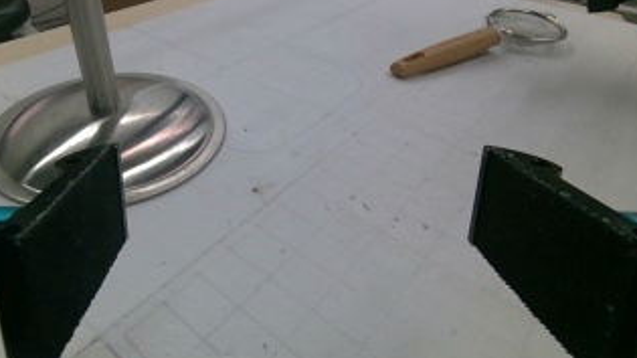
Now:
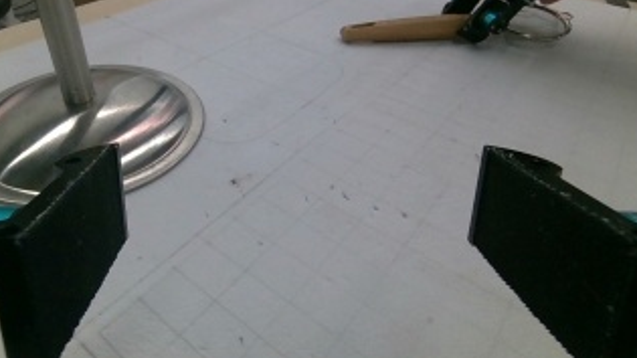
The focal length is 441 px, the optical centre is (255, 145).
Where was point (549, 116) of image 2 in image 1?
[569, 132]
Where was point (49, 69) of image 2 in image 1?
[74, 75]
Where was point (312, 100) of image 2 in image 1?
[331, 111]
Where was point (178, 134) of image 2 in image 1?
[200, 142]
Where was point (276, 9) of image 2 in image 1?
[294, 21]
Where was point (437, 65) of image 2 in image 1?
[456, 79]
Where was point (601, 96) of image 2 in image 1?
[622, 113]
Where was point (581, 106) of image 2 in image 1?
[602, 122]
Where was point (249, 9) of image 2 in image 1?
[268, 21]
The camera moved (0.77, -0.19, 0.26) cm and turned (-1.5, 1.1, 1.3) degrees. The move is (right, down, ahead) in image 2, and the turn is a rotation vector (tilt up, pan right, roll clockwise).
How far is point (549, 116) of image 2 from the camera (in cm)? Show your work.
Same point in image 1: (569, 132)
Lens distortion: small
Without the rotation = (569, 132) rotated by (1.5, -1.1, -1.3) degrees = (556, 114)
Disparity in x = 556 − 549 = 7 px, too small to triangulate
Depth by eye ≈ 30.7 cm
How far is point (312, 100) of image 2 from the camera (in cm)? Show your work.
Same point in image 1: (331, 111)
Lens distortion: small
Without the rotation = (331, 111) rotated by (1.5, -1.1, -1.3) degrees = (322, 98)
Disparity in x = 322 − 312 = 10 px
Pixels from centre = 322 − 255 = 67 px
Depth = (focal length × move right − pixels from centre × move ahead) / disparity = (441 × 0.77 − 67 × 0.26) / 10 = (339.57 − 17.42) / 10 = 322.15 / 10 = 32.2 cm
